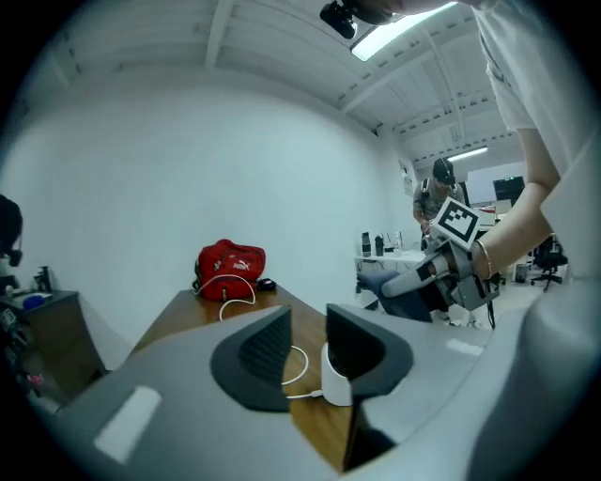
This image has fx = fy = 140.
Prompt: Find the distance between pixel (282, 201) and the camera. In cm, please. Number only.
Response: 110.1

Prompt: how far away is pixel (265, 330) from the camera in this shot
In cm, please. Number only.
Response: 7.7

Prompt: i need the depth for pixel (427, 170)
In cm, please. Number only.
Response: 324.4

